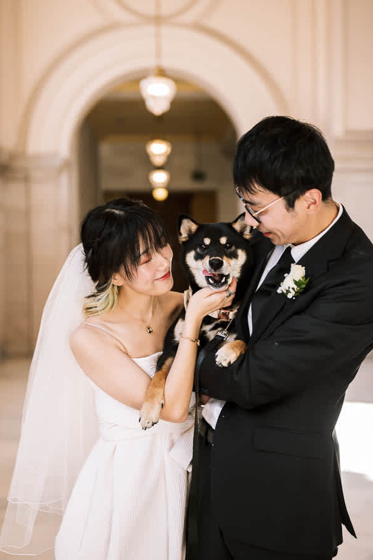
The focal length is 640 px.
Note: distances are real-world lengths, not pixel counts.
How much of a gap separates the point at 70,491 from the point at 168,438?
0.59m

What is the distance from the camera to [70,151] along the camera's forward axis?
1058 centimetres

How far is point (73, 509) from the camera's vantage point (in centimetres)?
199

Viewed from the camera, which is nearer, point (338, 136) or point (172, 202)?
point (338, 136)

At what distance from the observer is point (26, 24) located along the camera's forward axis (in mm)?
10182

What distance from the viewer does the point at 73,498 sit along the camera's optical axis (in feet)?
6.59

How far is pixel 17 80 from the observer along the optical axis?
1030 cm

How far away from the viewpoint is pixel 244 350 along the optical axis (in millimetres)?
1740

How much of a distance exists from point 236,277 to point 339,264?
1.72 ft

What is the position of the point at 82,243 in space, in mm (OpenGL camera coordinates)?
(-340, 118, -2085)

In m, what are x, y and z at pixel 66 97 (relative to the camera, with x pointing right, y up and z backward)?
(-1.93, 2.92, -10.29)

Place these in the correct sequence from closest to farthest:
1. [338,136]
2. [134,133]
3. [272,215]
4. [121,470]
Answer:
[272,215] < [121,470] < [338,136] < [134,133]

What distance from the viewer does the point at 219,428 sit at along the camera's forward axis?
1726mm

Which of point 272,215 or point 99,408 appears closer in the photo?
point 272,215

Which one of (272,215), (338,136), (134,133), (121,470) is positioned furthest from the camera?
(134,133)

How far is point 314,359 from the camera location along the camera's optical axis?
152 centimetres

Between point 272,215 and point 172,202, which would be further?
point 172,202

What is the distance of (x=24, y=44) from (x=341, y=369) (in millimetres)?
9907

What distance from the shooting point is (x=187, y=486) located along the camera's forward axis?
1.98m

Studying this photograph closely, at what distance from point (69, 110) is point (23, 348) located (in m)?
3.93

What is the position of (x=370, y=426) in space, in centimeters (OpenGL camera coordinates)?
(170, -135, -585)

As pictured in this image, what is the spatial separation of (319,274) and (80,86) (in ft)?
31.0

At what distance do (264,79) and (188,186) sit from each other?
8.82m
